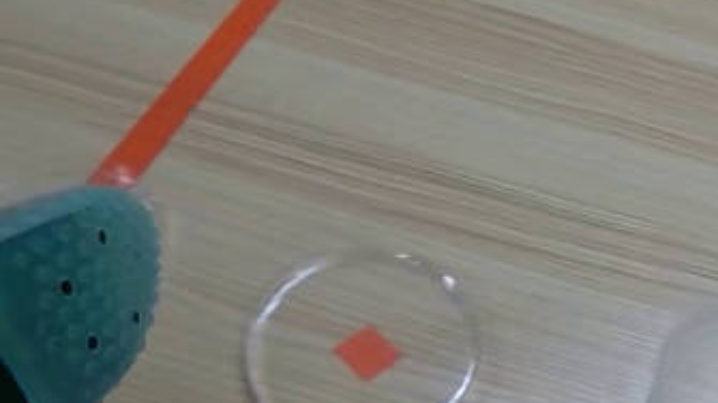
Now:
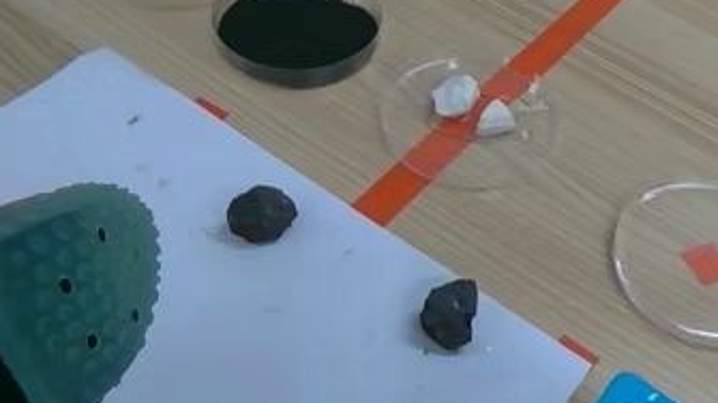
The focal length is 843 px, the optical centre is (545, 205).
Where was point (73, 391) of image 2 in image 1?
on the gripper
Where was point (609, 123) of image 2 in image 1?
[235, 207]
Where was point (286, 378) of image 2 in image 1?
out of view
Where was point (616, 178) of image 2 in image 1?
[247, 276]
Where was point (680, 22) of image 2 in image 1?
[313, 59]
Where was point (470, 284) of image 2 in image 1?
out of view
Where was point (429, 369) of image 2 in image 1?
out of view
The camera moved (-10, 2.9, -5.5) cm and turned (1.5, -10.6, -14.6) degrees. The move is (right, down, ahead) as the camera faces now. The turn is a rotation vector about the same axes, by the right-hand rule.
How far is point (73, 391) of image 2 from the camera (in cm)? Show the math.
Match in image 1: it moves with the camera, so can't triangulate
Depth by eye ≈ 9.9 cm
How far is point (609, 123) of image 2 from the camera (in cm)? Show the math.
Match in image 1: (235, 207)
Lens distortion: small
With the camera's turn undone = (235, 207) rotated by (-1.5, 10.6, 14.6) degrees = (407, 173)
Parallax in x = 407 - 609 = -202 px
Pixels from centre = 407 - 545 = -138 px
Depth = (focal length * move right - pixels from centre * move ahead) / parallax = (843 * (-10) - (-138) * (-5.5)) / (-202) = (-8430 - 759) / (-202) = -9189 / (-202) = 45.5 cm
